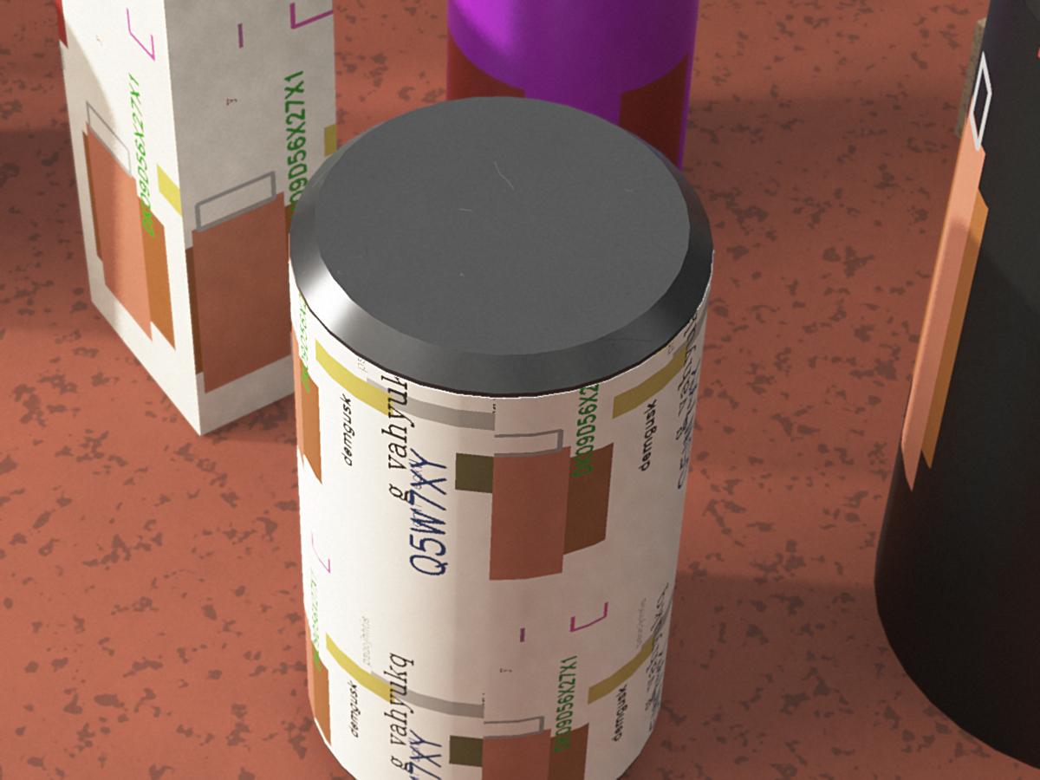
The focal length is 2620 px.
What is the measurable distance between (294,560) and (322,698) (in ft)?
0.165

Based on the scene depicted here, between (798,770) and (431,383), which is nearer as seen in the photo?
(431,383)

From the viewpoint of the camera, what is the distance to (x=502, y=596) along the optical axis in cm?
41.9

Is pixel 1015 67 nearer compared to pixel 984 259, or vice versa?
pixel 1015 67

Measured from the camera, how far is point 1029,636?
18.19 inches

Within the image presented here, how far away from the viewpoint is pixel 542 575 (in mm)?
417

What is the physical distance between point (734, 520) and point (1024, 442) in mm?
100

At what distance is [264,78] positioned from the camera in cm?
47.8

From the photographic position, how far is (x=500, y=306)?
39.1cm

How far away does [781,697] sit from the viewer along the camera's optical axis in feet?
1.622

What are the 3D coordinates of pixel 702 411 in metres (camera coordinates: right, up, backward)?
(0.038, -0.004, -0.544)

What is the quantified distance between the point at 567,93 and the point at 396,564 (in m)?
0.152

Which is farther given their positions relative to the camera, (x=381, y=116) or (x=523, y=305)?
(x=381, y=116)

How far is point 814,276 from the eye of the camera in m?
0.572

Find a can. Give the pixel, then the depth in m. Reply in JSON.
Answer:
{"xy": [493, 438], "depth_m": 0.391}

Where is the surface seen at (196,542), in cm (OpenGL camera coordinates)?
(-6.4, -3.0, -51.6)

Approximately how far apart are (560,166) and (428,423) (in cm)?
5.0

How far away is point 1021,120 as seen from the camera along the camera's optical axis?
1.316 ft
